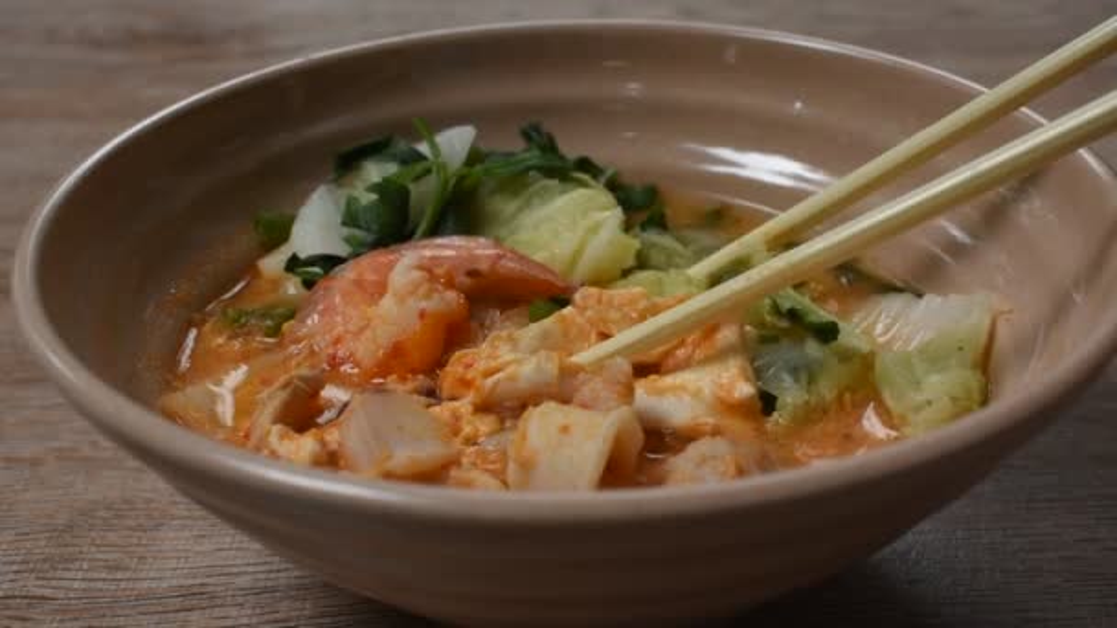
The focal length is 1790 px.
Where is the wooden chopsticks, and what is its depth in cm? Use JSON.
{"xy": [919, 145], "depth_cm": 33.6}
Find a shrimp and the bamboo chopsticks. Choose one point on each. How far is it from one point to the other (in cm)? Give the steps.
Shrimp: at (410, 303), depth ≈ 33.1 cm
Bamboo chopsticks: at (886, 213), depth ≈ 31.2 cm
Difference across the image ≈ 8.6 cm
Depth difference = 33.1 - 31.2 = 1.9 cm
Distance = √(difference across the image² + depth difference²) = √(8.6² + 1.9²) = 8.8 cm
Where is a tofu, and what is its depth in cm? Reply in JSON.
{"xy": [572, 447], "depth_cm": 27.8}
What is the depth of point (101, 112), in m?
0.49
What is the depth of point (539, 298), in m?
0.35
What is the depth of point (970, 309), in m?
0.33
